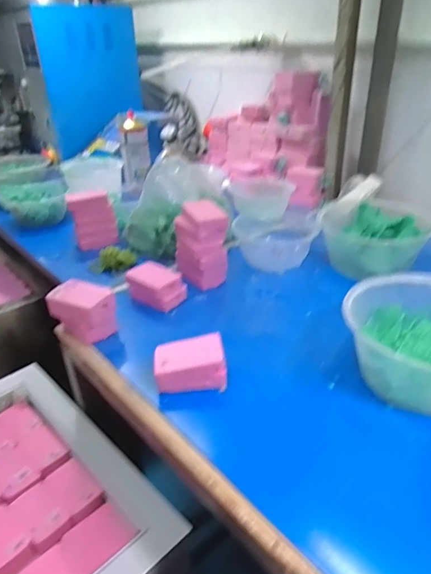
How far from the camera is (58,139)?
1.138 metres

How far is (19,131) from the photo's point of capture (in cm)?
122.5

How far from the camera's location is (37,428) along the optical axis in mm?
625

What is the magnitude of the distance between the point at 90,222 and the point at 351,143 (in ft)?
1.870

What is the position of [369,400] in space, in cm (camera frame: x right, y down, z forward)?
(15.3, 11.3, 42.4)

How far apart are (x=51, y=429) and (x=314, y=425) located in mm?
401

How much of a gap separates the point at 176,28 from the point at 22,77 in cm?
46.3

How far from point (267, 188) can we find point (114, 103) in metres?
0.584

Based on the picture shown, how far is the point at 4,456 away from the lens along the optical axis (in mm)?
584

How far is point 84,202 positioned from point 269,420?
50.9 cm

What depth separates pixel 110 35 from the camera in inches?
43.03

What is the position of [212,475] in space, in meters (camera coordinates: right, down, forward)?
(-0.002, 0.155, 0.352)

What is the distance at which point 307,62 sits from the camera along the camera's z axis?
96.0 centimetres

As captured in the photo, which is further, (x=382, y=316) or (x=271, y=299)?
(x=271, y=299)

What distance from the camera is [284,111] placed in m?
0.926

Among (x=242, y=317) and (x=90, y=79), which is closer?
(x=242, y=317)

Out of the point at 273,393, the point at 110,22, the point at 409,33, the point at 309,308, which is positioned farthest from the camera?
the point at 110,22

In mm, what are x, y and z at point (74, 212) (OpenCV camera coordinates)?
(-245, -130, 743)

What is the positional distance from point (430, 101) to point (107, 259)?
25.77 inches

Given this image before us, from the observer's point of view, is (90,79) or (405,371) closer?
(405,371)

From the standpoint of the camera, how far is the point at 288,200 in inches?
34.50

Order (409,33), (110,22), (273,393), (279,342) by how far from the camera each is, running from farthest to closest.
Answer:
(110,22) → (409,33) → (279,342) → (273,393)

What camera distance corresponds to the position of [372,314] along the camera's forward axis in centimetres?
47.4
